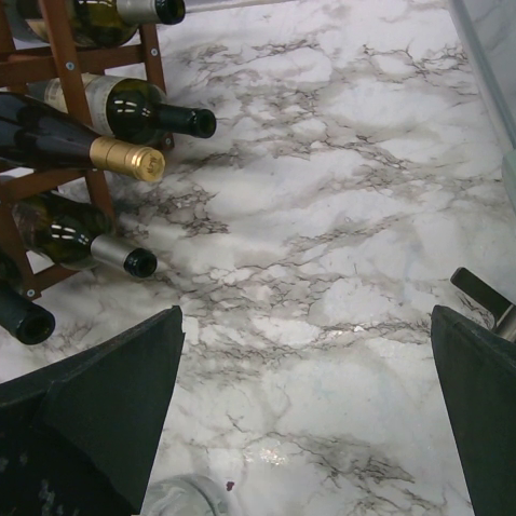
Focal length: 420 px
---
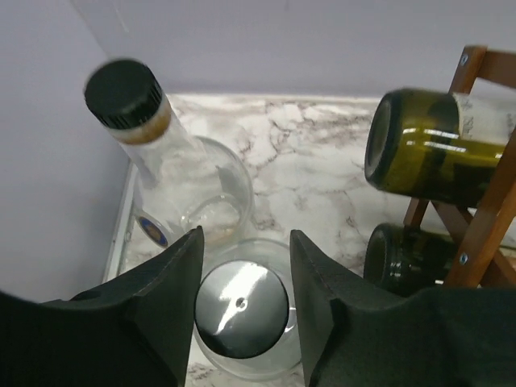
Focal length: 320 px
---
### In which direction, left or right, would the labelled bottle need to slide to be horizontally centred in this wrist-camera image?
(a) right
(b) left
(b)

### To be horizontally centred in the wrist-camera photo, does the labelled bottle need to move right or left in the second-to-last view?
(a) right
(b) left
(a)

